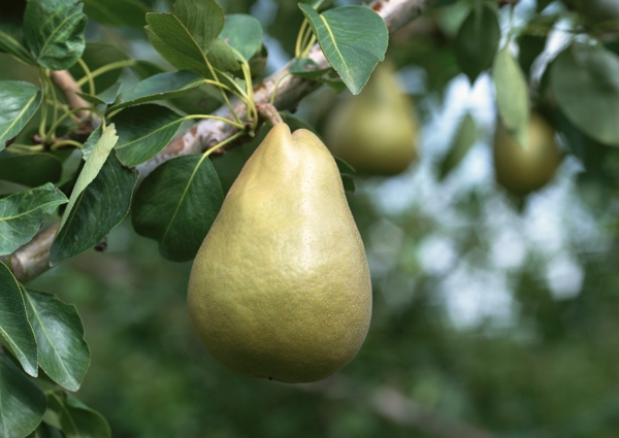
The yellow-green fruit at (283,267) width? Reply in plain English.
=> Best guess: 0.068 m.
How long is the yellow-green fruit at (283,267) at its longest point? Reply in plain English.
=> It comes to about 0.098 m.
